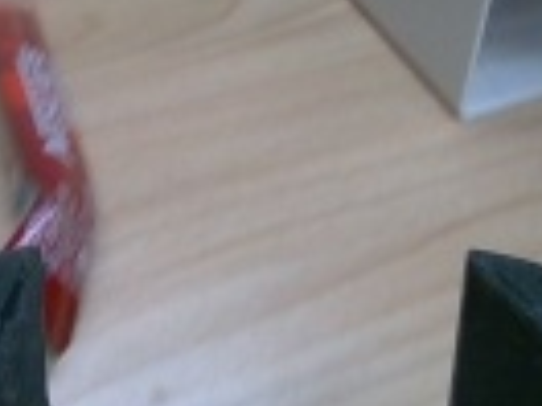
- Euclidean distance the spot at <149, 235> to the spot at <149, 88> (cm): 4.9
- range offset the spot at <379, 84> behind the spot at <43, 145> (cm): 5.1
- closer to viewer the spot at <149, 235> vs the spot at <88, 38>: spot at <149, 235>
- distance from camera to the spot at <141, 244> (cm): 19.6
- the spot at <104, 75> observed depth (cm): 23.1
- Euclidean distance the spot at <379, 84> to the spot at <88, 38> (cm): 7.9
